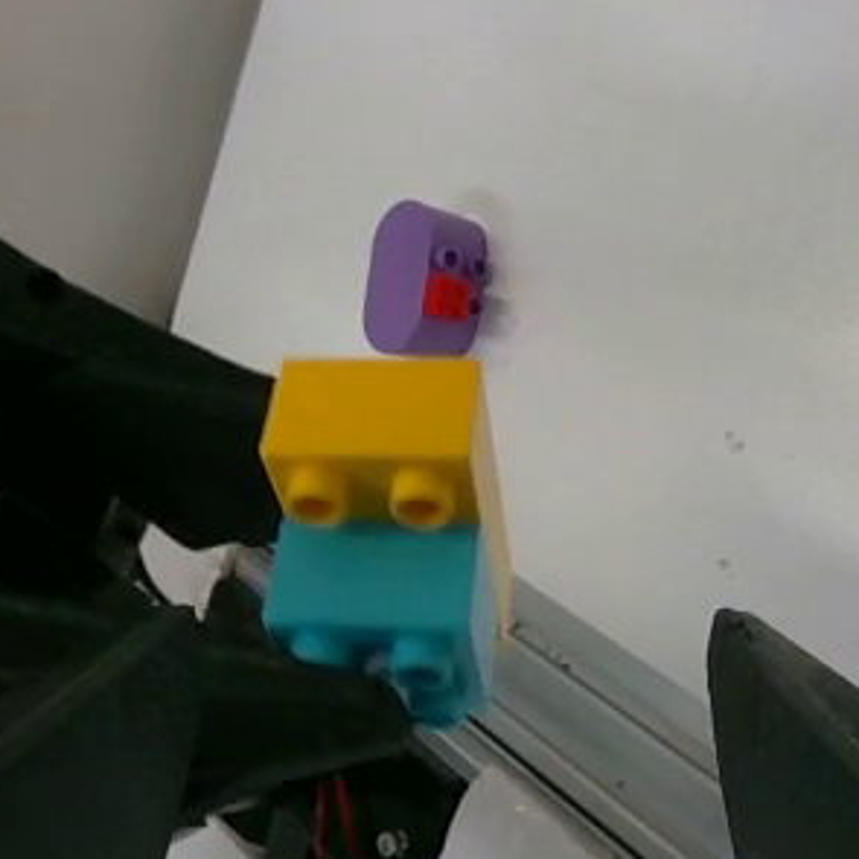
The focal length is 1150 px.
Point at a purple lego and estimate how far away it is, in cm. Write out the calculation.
Location: (432, 269)
Opposite edges: (371, 273), (481, 289)
Size in the image = √((481 − 371)² + (289 − 273)²) = 111 px
Actual size ≈ 4.7 cm
Distance from the camera = focal length × actual size ÷ size in the image = 1150 × 4.7 ÷ 111 = 48.7 cm
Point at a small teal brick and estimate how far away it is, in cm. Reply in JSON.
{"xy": [388, 601], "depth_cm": 17.0}
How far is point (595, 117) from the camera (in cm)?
43.6
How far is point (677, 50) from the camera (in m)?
0.41
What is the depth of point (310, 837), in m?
0.51
